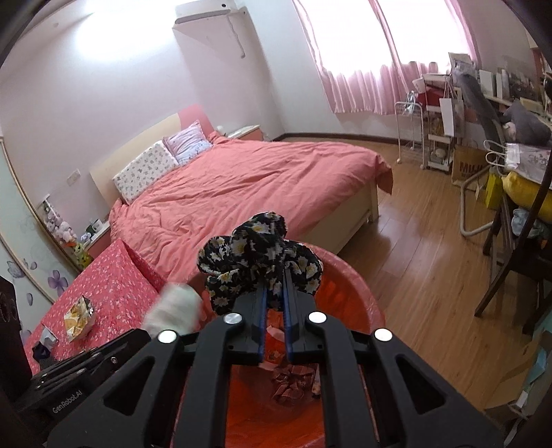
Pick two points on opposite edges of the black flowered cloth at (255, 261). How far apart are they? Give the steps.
True size ~ 4.8 cm
Opposite edges: (238, 226), (279, 310)
Size in the image = sqrt((279 - 238)**2 + (310 - 226)**2) = 93 px
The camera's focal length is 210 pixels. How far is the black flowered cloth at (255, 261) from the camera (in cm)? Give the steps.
Distance from the camera = focal length * true size / size in the image = 210 * 4.8 / 93 = 10.8 cm
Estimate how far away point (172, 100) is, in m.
1.90
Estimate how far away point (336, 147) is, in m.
1.04
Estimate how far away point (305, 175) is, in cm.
91.6
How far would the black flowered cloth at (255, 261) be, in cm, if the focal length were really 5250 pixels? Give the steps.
Distance from the camera = focal length * true size / size in the image = 5250 * 4.8 / 93 = 271.0 cm
